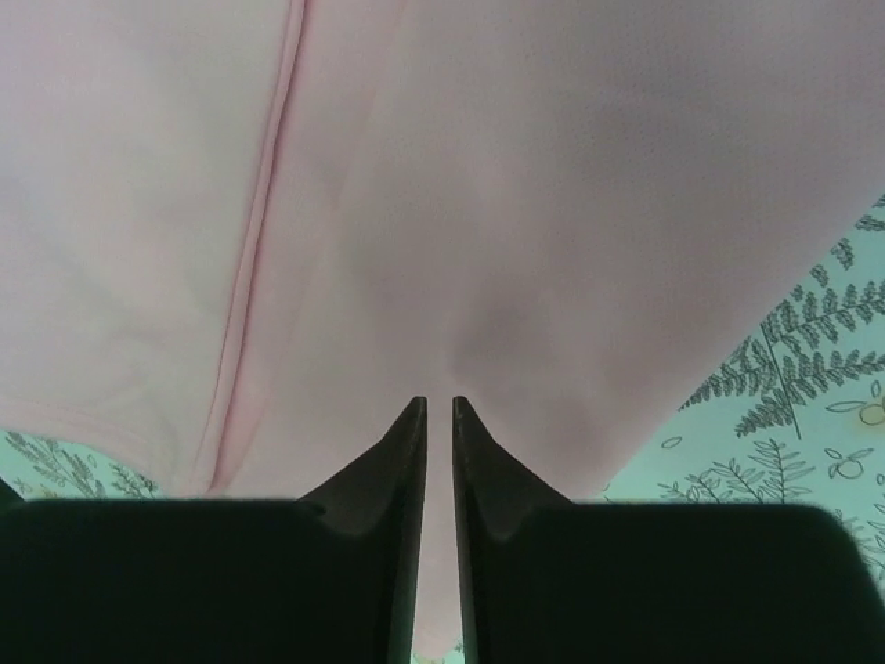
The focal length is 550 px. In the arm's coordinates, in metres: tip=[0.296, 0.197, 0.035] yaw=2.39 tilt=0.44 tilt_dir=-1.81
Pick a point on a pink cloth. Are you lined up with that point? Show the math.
Pink cloth: pixel (291, 217)
Spot straight below the gripper: (455, 365)
Error right in the image ~ -0.049 m
Error up in the image ~ 0.043 m
Image right, in the arm's axes = (cos(yaw), sin(yaw)) = (cos(2.39), sin(2.39)) = (-0.731, 0.683)
Image up, in the arm's axes = (-sin(yaw), cos(yaw)) = (-0.683, -0.731)
Move = error right * image right + error up * image up = -0.049 * (-0.731, 0.683) + 0.043 * (-0.683, -0.731) = (0.006, -0.065) m
Goal = tip + move = (0.296, 0.197) + (0.006, -0.065) = (0.302, 0.132) m
Length of the move = sqrt(0.006**2 + (-0.065)**2) = 0.065 m
Lined up (within 0.02 m)? 0.065 >= 0.02, so no
